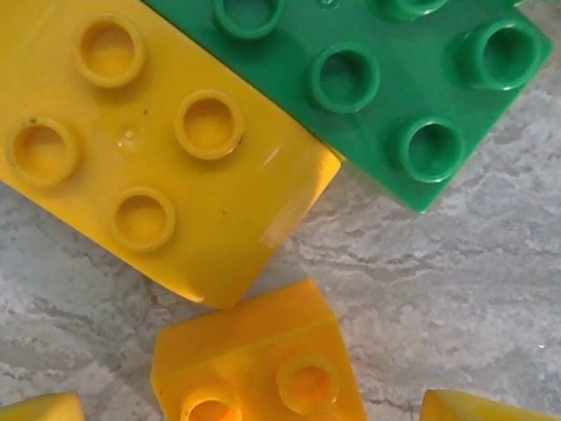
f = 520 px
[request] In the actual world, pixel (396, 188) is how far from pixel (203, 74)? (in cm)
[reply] around 3 centimetres
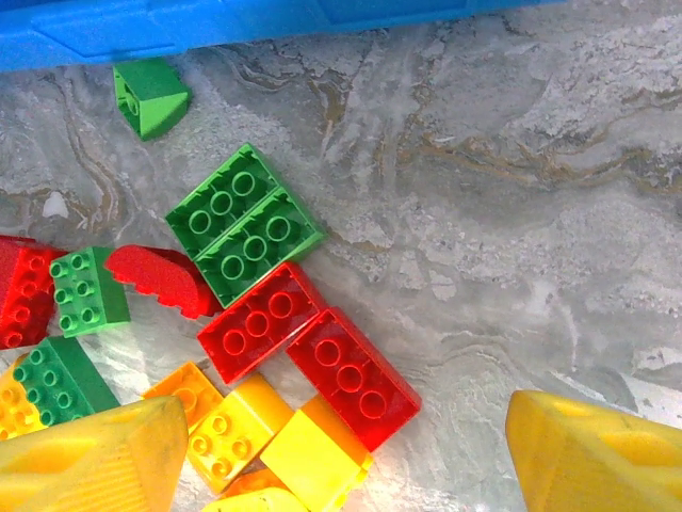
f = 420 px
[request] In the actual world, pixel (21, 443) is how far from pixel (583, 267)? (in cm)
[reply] around 21 centimetres
